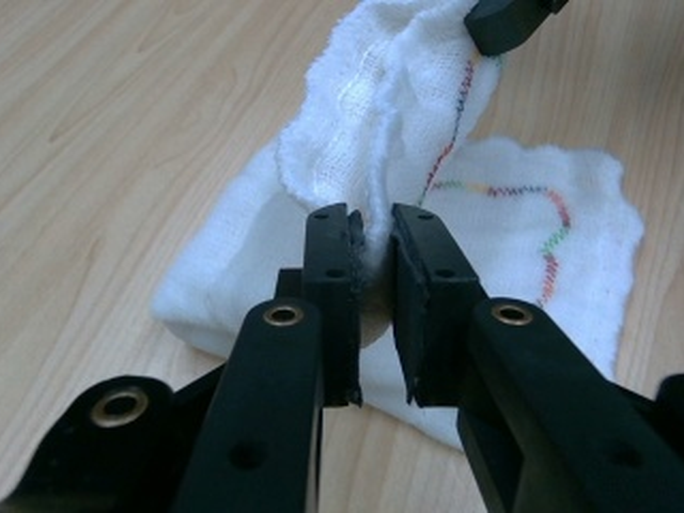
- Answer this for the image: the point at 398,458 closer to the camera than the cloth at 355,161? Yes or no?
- No
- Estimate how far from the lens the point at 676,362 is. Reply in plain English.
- Its depth is about 0.169 m.
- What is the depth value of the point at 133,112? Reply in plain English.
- 0.245 m.
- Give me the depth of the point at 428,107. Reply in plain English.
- Looks like 0.119 m.
